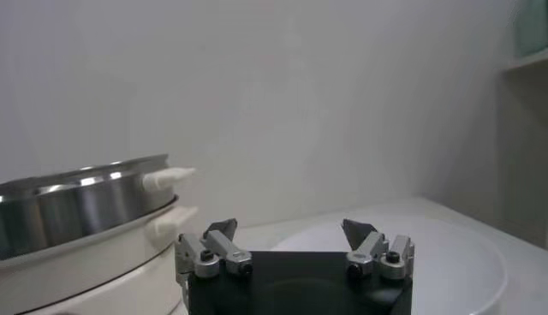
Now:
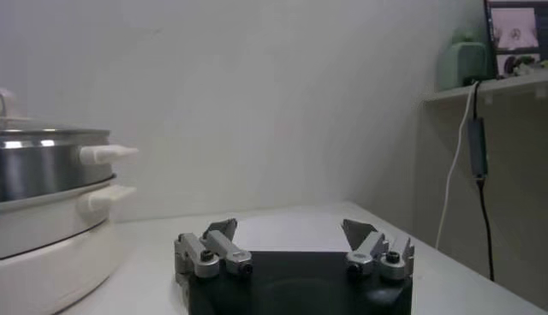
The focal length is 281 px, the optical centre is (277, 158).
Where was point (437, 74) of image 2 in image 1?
[517, 37]
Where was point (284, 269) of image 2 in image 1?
on the gripper
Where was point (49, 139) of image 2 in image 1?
[116, 171]
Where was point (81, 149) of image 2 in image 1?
[144, 177]
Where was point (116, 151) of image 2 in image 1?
[174, 175]
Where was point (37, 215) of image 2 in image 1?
[113, 245]
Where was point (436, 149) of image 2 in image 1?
[525, 126]
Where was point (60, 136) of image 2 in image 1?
[124, 167]
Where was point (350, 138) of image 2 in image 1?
[415, 127]
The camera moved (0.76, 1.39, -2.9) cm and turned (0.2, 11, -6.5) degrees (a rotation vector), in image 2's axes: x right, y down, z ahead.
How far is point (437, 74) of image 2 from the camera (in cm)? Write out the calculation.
Same point in image 1: (517, 37)
Lens distortion: small
Corrected for the turn = (517, 37) rotated by (-0.2, -11, 6.5) degrees = (446, 75)
Disparity in x = 446 - 437 = 9 px, too small to triangulate
Depth by eye ≈ 82.5 cm
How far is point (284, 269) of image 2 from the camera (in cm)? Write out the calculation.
Same point in image 1: it moves with the camera, so can't triangulate
Depth by eye ≈ 15.1 cm
